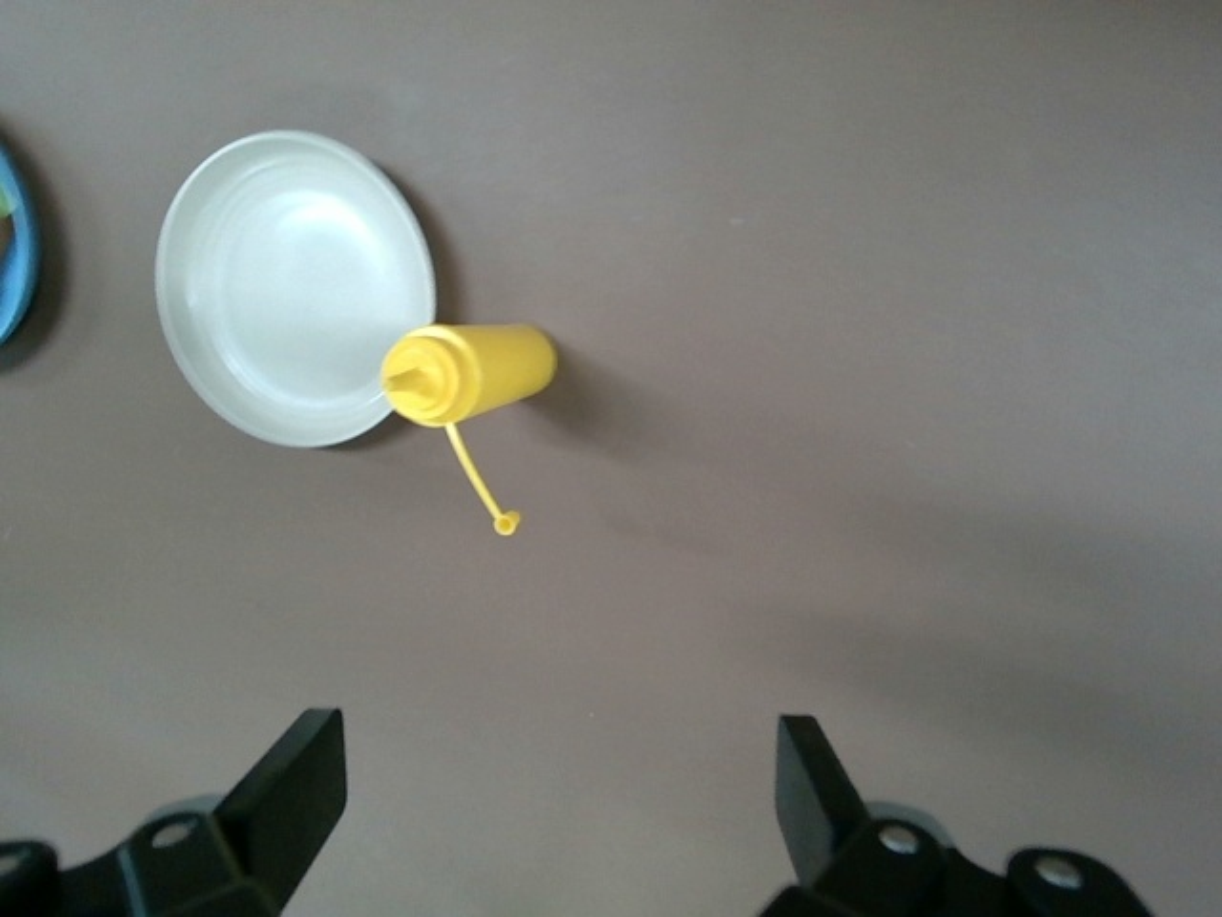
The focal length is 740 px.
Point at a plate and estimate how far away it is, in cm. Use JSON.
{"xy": [294, 268], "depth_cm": 49.1}
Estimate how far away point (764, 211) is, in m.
0.432
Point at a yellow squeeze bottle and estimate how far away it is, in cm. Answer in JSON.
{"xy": [447, 373], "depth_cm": 33.4}
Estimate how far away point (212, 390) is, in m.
0.506
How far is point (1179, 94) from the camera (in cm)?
38.1
